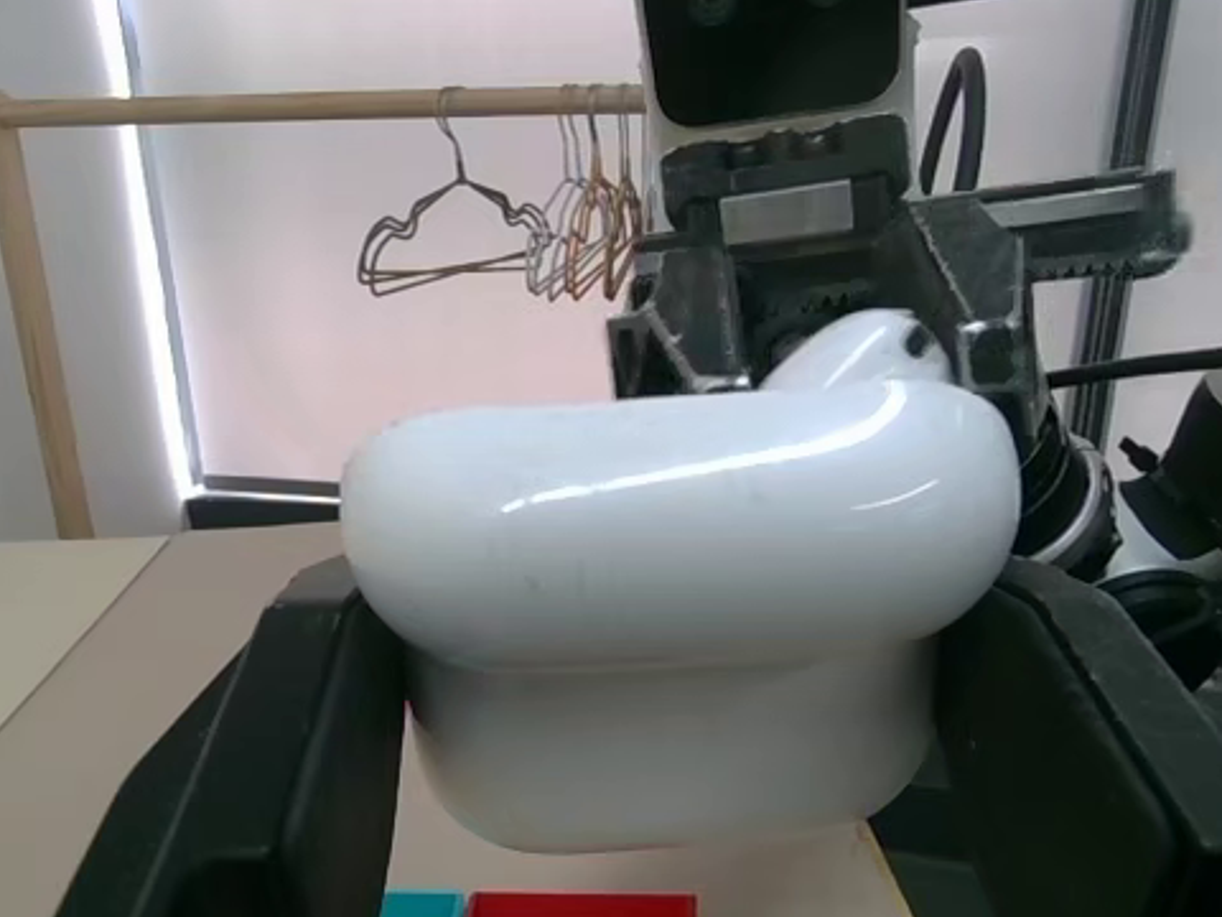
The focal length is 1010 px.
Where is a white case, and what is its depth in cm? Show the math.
Location: (681, 597)
Edge pixels: (407, 642), (983, 592)
Apparent size = sqrt((983 - 407)**2 + (642 - 592)**2) = 578 px
True size ~ 4.6 cm
Depth = focal length * true size / apparent size = 1010 * 4.6 / 578 = 8.0 cm
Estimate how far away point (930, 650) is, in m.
0.092
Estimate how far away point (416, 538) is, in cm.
7.4
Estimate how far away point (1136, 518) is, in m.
0.334
